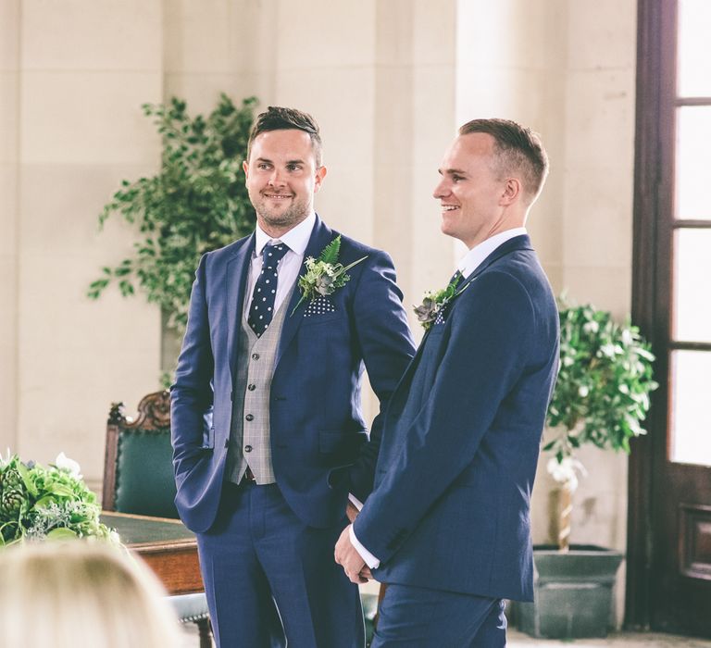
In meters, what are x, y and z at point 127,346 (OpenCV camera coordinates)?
(-1.02, 0.10, 8.99)

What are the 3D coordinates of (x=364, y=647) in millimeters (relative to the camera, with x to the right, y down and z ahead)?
(21, 754, 4703)

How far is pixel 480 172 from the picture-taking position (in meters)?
3.98

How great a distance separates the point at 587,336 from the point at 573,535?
3.40ft

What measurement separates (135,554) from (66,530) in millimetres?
1158

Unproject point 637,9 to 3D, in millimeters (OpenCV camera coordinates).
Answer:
(1193, -1330, 8533)

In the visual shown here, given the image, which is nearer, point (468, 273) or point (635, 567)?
point (468, 273)

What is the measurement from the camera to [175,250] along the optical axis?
8787 millimetres

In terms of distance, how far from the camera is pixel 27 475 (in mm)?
4205

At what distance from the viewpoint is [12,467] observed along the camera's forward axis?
168 inches

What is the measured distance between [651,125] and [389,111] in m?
1.11

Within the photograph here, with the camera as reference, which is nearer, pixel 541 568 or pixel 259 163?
pixel 259 163

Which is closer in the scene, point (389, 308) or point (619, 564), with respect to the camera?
point (389, 308)

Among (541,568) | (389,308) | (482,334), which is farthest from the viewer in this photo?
(541,568)

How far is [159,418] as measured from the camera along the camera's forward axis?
6795mm

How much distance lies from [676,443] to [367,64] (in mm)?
2052

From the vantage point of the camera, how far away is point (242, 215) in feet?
28.9

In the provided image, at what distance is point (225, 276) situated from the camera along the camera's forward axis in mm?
4919

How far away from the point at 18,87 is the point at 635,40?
276 cm

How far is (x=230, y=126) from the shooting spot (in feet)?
29.6

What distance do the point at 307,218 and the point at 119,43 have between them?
13.9 feet

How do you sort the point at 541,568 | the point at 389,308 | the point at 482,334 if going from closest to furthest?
the point at 482,334, the point at 389,308, the point at 541,568

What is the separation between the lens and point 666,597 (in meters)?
8.48
